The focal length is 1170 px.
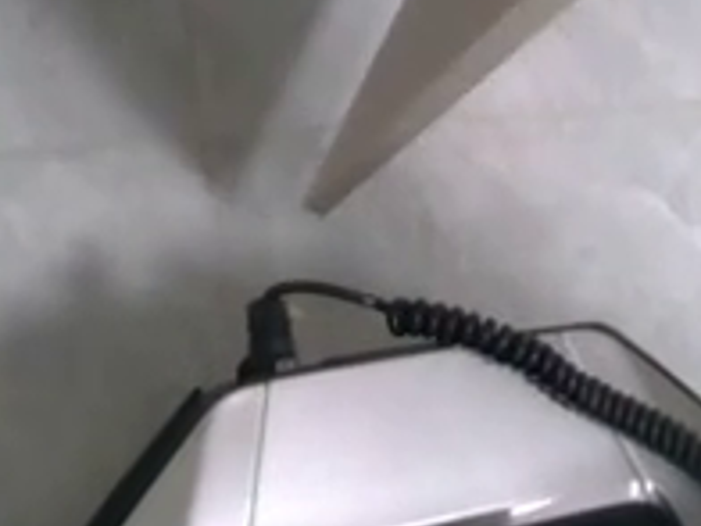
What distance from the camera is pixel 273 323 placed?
66.8 centimetres

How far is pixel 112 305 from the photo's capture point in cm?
84.9

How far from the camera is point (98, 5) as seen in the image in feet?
2.94

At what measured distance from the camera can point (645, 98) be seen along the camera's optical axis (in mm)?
1052

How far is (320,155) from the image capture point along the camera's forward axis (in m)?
0.93

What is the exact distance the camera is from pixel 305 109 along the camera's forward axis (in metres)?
0.94

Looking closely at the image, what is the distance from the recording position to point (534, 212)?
3.232 ft

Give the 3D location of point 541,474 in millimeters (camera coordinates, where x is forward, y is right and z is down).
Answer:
(653, 102, 113)

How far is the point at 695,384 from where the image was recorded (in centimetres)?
100.1

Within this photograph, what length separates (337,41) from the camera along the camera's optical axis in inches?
37.76

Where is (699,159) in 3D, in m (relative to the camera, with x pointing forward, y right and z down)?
(1.057, 0.309, -0.094)

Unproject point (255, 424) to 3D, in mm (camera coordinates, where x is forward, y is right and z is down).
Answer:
(608, -50, 81)
